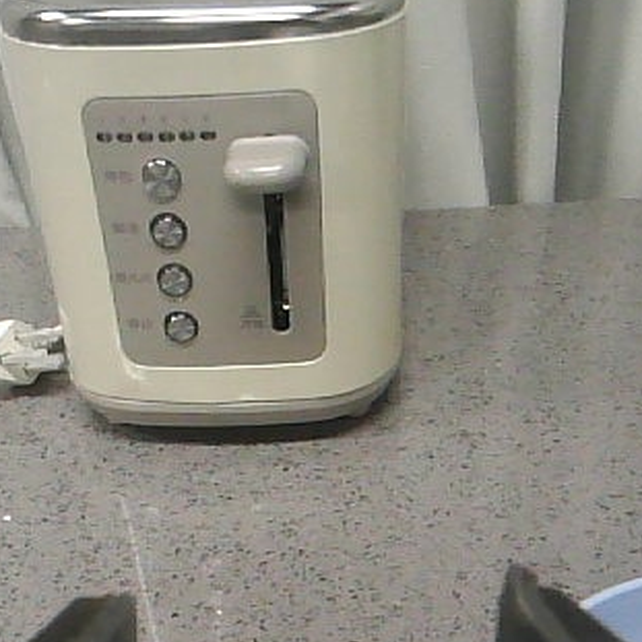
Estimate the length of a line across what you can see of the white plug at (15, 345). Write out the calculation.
Actual size ≈ 3.0 cm
Edge pixels: (15, 321), (15, 384)
Size in the image = 384 − 321 = 63 px
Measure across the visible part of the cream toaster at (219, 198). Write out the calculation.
Actual size ≈ 13.9 cm
Edge pixels: (34, 198), (399, 198)
Size in the image = 399 − 34 = 365 px
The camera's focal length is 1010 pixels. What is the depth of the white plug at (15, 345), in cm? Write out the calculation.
Depth = focal length × actual size ÷ size in the image = 1010 × 3.0 ÷ 63 = 48.1 cm
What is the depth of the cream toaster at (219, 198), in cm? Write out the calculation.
Depth = focal length × actual size ÷ size in the image = 1010 × 13.9 ÷ 365 = 38.5 cm
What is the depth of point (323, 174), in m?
0.366
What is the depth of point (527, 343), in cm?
50.1
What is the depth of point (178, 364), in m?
0.411
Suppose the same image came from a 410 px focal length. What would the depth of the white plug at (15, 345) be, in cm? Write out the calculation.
Depth = focal length × actual size ÷ size in the image = 410 × 3.0 ÷ 63 = 19.5 cm
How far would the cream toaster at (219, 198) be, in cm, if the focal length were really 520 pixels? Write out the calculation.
Depth = focal length × actual size ÷ size in the image = 520 × 13.9 ÷ 365 = 19.8 cm
